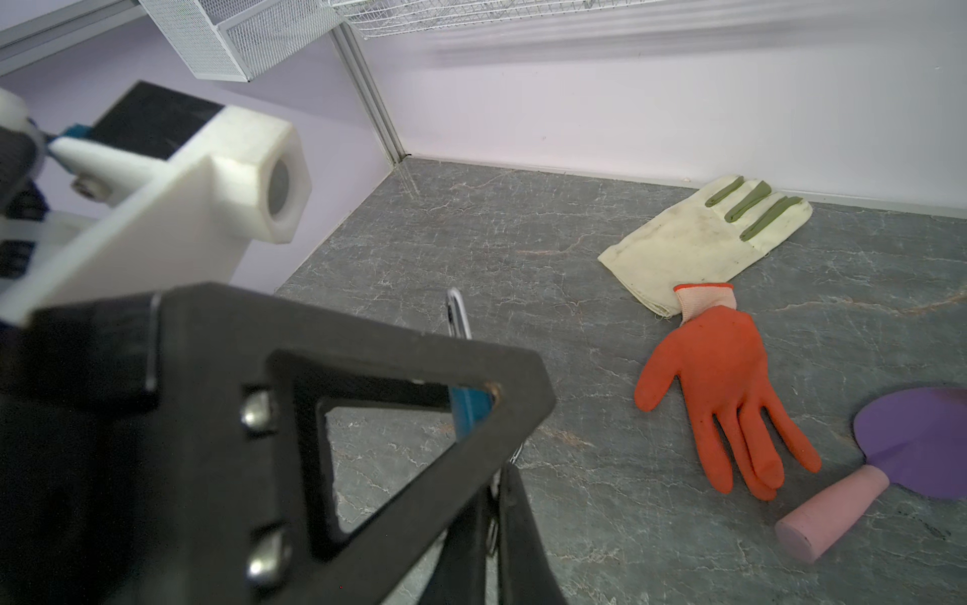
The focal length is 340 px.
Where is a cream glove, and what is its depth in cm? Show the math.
Position in the image: (723, 228)
Opposite edges: (629, 290), (773, 193)
Apparent size = √((773 - 629)² + (290 - 193)²) = 174 px
Physical size ≈ 24.1 cm
Distance = focal length · physical size / apparent size = 340 · 24.1 / 174 = 47.1 cm
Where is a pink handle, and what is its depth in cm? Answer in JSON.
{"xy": [817, 524], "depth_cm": 24.5}
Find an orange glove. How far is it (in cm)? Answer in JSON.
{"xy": [713, 351], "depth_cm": 34.7}
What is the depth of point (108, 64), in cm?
43.9
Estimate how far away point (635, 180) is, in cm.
56.8
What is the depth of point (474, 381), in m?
0.08
